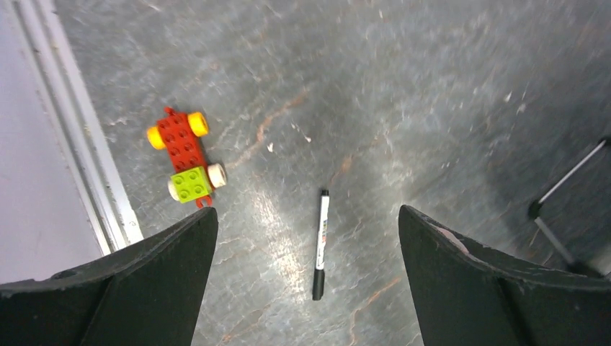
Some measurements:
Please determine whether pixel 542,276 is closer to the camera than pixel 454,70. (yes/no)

yes

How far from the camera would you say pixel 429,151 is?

approximately 15.8 inches

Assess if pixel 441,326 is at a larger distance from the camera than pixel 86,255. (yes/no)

no

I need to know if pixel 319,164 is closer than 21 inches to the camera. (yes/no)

yes

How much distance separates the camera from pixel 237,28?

approximately 14.6 inches

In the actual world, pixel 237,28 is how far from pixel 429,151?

approximately 11.1 inches

